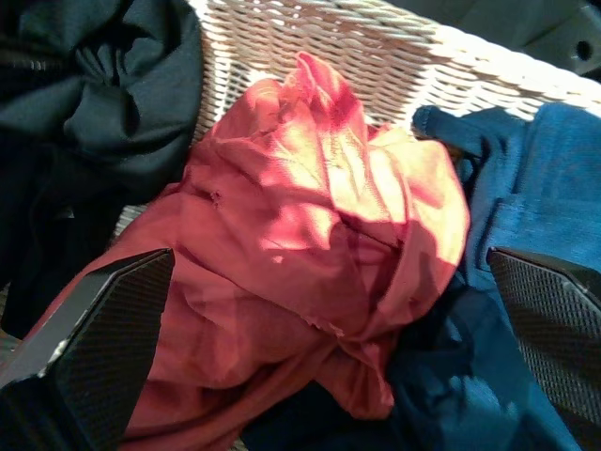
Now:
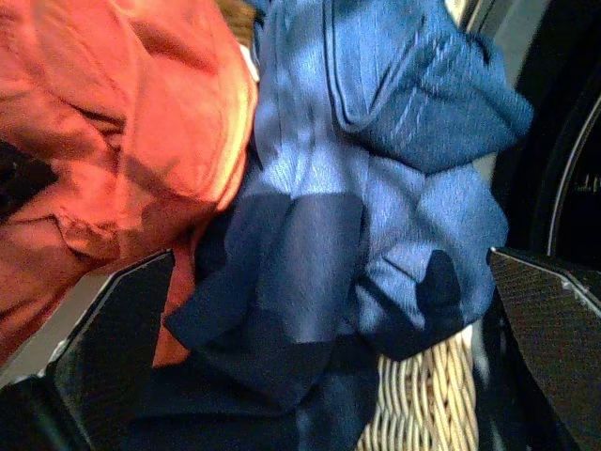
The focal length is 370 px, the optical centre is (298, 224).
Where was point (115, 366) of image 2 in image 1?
on the gripper
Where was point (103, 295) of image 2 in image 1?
on the gripper
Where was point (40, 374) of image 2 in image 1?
on the gripper
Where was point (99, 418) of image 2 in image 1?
on the gripper
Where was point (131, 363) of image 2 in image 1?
on the gripper
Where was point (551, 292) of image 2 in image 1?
on the gripper
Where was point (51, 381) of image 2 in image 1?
on the gripper
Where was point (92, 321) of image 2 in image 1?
on the gripper
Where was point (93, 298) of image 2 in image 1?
on the gripper
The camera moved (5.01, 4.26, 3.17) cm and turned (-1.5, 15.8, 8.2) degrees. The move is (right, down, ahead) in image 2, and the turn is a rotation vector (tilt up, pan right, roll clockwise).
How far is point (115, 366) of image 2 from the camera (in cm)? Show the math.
In image 1: it moves with the camera, so can't triangulate
Estimated depth ≈ 7.4 cm
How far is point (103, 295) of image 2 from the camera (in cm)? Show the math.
In image 1: it moves with the camera, so can't triangulate
Estimated depth ≈ 7.2 cm
